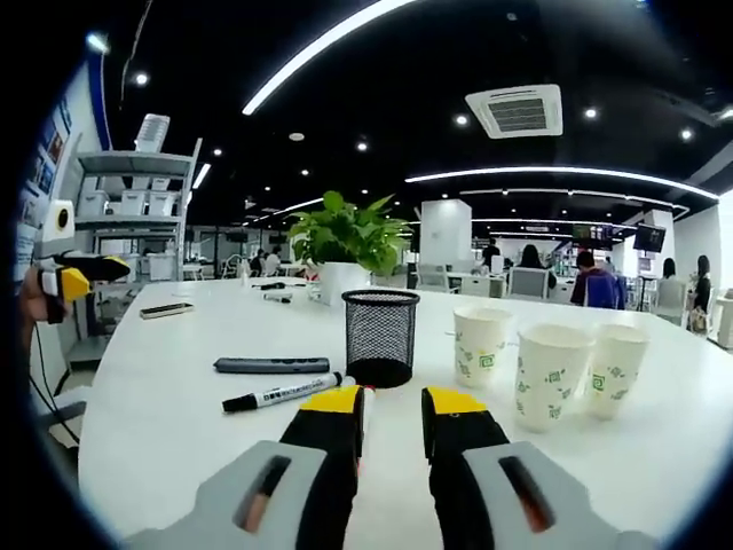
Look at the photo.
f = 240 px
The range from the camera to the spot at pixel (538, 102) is 1.489 m.
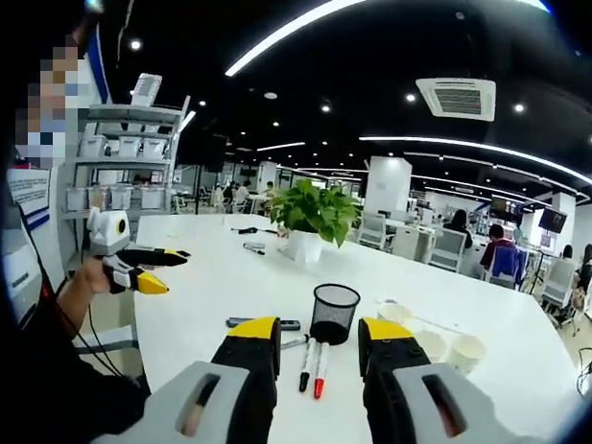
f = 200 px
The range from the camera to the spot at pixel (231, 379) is 0.053 m.
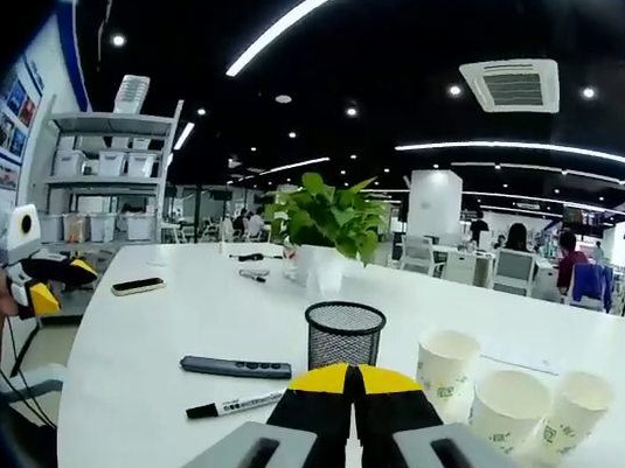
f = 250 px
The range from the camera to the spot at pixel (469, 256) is 2.660 m.
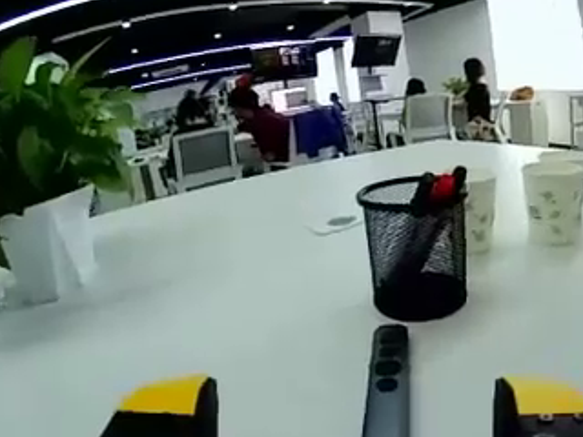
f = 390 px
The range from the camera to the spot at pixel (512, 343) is 0.227 m.
